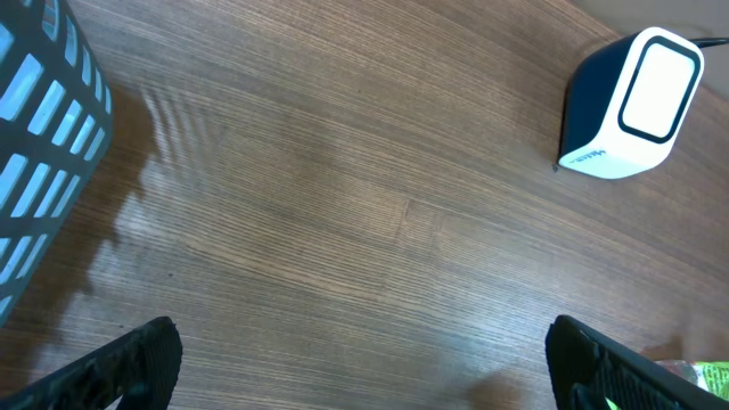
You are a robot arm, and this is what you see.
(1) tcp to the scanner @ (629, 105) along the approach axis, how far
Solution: 266 millimetres
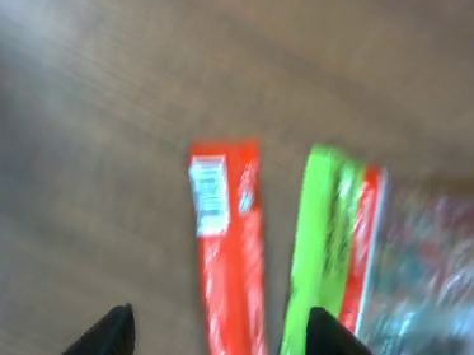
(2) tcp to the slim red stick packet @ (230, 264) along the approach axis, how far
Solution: 95 millimetres
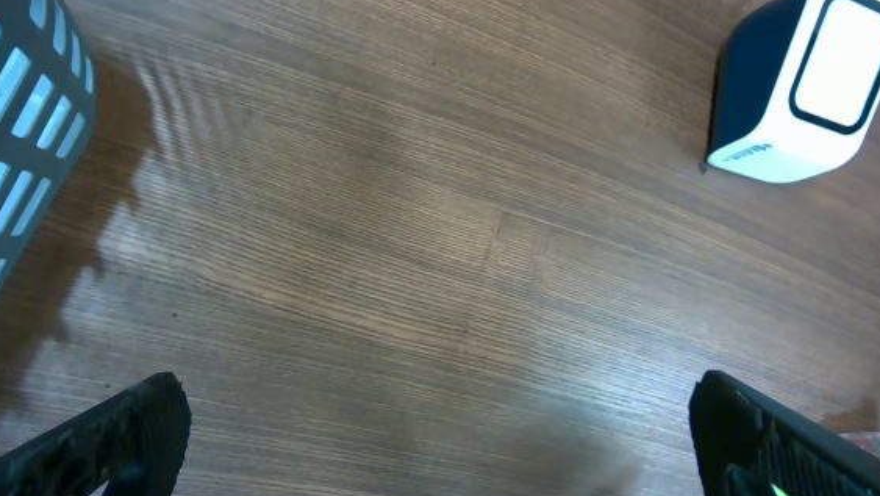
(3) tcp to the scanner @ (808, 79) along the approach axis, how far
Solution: 267 millimetres
